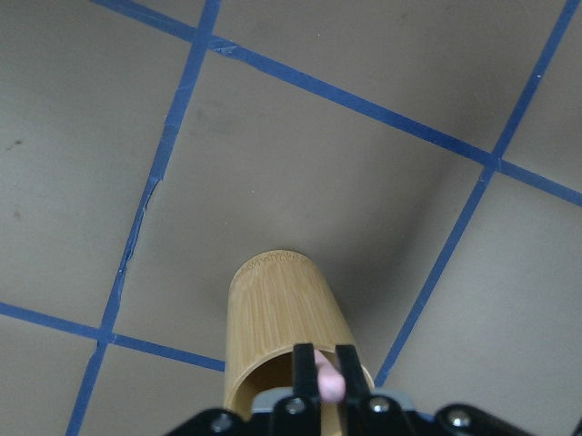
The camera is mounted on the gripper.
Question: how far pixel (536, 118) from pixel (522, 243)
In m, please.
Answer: The real-world distance between pixel (536, 118) and pixel (522, 243) is approximately 0.103 m.

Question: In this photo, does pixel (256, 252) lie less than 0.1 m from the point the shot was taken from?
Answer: nope

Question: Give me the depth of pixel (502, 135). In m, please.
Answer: From the viewpoint of this photo, pixel (502, 135) is 0.324 m away.

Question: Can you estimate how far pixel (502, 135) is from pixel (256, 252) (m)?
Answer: distance from pixel (256, 252) to pixel (502, 135) is roughly 0.209 m

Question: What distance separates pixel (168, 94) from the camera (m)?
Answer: From where the picture was taken, pixel (168, 94) is about 0.287 m away.

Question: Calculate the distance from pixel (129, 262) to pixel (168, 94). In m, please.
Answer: Measured in 3D, the distance from pixel (129, 262) to pixel (168, 94) is 0.128 m.

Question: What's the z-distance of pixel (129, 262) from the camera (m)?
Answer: The z-distance from the camera to pixel (129, 262) is 0.319 m.

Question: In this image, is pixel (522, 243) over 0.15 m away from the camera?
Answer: yep

